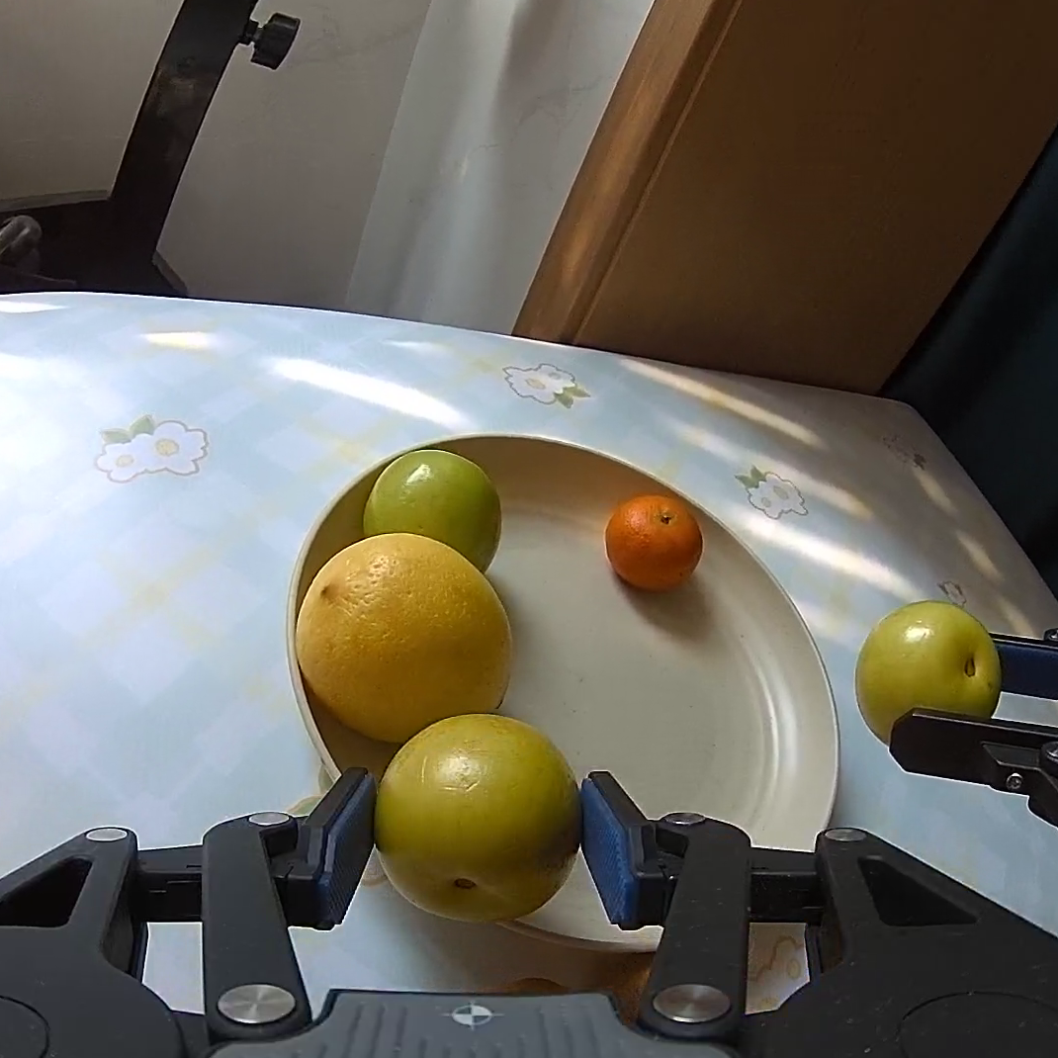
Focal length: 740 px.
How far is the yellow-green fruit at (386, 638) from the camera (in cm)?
19.7
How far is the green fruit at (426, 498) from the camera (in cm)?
23.5
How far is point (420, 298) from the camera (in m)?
0.720
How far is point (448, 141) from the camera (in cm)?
63.8
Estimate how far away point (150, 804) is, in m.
0.188
